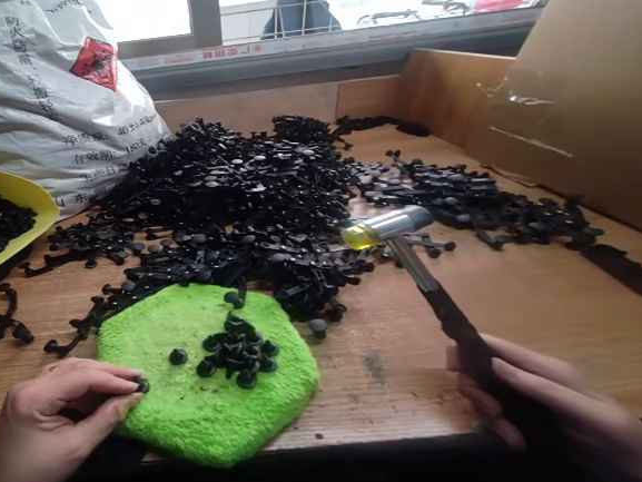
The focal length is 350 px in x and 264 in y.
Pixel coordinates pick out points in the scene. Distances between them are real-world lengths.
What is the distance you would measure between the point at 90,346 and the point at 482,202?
55.5cm

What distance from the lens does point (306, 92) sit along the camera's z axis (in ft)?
2.79

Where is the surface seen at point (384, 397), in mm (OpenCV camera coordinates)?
(41, 164, 343)

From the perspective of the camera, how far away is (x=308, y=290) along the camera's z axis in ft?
1.28

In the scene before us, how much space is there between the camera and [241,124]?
87.4 centimetres

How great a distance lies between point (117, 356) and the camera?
28.8 cm

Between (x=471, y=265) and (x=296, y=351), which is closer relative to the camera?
(x=296, y=351)

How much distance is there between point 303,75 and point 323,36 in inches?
4.06

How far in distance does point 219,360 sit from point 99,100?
486 mm

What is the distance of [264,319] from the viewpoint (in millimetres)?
352

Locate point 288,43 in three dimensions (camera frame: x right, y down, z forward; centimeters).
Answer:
(-5.8, -57.3, 74.0)

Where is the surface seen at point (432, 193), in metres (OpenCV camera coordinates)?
(0.147, -0.094, 0.592)

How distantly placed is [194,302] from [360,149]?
1.897ft

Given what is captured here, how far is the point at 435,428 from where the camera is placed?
0.33 metres

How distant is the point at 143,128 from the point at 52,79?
0.17 m

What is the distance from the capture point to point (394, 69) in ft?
2.90

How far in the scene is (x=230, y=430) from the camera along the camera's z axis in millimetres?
264

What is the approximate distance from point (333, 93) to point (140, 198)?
64.0cm

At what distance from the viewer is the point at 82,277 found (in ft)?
1.28
